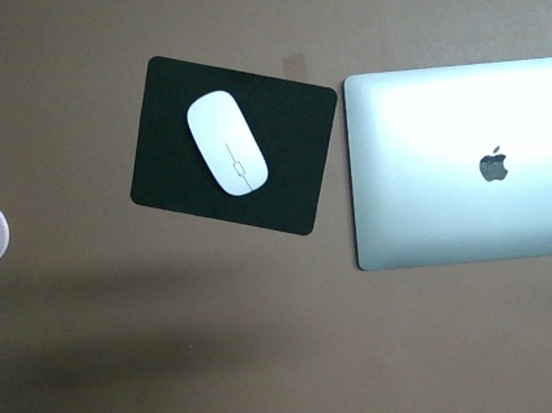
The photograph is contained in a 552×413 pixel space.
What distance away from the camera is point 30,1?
1.876 feet

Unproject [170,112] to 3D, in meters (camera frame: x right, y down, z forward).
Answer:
(-0.113, -0.101, 0.566)

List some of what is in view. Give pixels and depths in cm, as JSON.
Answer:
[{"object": "silver-grey laptop", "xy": [493, 160], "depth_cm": 52.7}]

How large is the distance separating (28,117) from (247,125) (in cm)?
24.5

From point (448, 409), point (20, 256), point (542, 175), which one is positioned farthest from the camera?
point (20, 256)

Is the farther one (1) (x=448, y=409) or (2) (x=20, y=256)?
(2) (x=20, y=256)

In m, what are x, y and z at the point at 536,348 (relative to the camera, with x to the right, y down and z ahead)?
(0.298, 0.162, 0.543)

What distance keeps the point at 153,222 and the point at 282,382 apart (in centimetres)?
23.6

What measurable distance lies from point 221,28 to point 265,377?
0.391 m

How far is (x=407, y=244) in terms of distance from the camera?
1.786ft

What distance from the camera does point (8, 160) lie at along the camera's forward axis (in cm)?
59.0

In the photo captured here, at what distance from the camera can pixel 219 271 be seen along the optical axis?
575mm

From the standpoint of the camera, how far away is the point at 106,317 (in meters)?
0.594

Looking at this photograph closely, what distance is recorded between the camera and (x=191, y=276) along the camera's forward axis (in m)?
0.579

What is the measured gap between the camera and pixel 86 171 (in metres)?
0.581

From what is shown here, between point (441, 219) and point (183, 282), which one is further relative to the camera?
point (183, 282)

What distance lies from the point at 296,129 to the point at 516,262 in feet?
0.931

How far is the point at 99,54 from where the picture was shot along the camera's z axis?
0.569 metres
